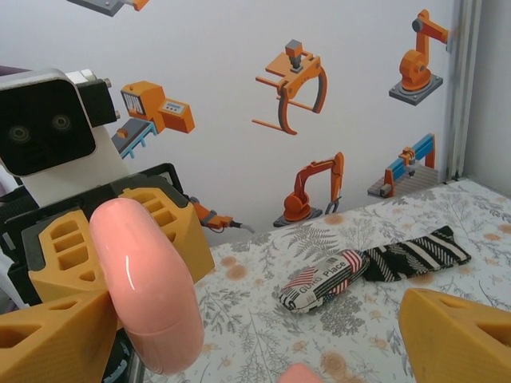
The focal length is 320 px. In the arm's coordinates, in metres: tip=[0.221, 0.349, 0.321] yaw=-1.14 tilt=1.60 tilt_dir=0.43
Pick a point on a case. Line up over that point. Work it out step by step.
Case: pixel (148, 287)
Where the gripper would land: below the picture
Offset right in the picture ~ -0.026 m
Offset up in the picture ~ -0.008 m (measured parallel to the ground, though from here the point appears above the landing spot)
Picture right, in the arm's axes = (cos(yaw), sin(yaw)) = (cos(-1.14), sin(-1.14)) = (0.418, -0.909)
Picture up, in the arm's axes = (-sin(yaw), cos(yaw)) = (0.909, 0.418)
Move = offset right * picture right + offset up * picture up = -0.026 * (0.418, -0.909) + (-0.008) * (0.909, 0.418) = (-0.018, 0.020) m
New position = tip + move = (0.221, 0.349) + (-0.018, 0.020) = (0.203, 0.369) m
Distance to move = sqrt((-0.018)**2 + 0.020**2) = 0.027 m
Lined up already (within 0.02 m)? 0.027 >= 0.02, so no
